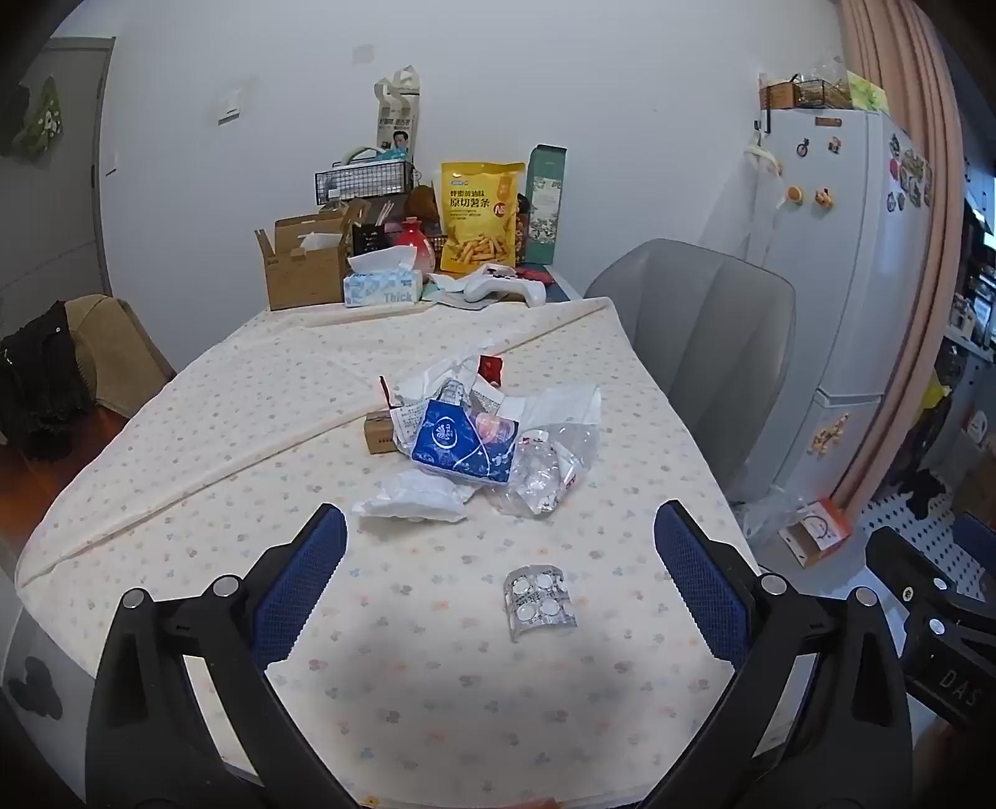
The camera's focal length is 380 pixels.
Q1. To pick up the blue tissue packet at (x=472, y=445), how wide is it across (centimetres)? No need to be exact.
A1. 7 centimetres

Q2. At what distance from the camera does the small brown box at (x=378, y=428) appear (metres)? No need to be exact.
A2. 0.33 metres

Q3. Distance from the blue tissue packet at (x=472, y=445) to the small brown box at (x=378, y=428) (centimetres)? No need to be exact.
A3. 10 centimetres

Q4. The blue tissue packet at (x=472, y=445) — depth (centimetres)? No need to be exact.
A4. 29 centimetres

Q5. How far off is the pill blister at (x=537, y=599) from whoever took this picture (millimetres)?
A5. 196 millimetres

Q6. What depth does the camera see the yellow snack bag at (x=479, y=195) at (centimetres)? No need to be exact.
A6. 84 centimetres

